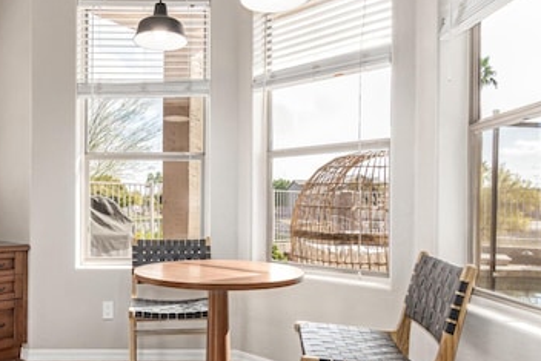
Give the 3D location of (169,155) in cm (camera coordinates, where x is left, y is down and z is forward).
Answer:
(74, -18, 329)

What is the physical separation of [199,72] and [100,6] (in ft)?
2.78

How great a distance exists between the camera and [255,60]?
3229mm

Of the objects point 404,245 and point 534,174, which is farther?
point 404,245

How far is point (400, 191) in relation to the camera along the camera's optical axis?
8.68ft

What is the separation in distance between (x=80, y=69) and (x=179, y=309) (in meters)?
1.88

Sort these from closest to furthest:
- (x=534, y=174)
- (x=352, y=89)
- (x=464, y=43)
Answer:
1. (x=534, y=174)
2. (x=464, y=43)
3. (x=352, y=89)

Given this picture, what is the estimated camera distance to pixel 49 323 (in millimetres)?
2992

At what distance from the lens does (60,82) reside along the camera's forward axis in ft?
10.2

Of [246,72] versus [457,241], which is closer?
[457,241]

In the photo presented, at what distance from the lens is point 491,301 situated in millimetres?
2186

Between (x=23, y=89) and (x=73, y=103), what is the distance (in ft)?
1.33

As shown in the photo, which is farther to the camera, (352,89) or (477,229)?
(352,89)

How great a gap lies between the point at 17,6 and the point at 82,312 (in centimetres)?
230

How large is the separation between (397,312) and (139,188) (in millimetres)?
1898

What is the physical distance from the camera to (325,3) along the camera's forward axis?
299 centimetres

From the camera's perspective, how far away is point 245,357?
10.3 feet

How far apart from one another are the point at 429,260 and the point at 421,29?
3.97ft

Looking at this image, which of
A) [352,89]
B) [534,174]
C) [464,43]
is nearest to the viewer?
[534,174]

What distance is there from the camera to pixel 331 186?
116 inches

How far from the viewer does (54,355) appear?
9.73 feet

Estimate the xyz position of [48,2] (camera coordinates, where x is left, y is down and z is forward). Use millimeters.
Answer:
(1571, -1257, 3114)

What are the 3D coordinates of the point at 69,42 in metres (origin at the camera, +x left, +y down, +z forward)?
(1.43, -0.98, 3.14)
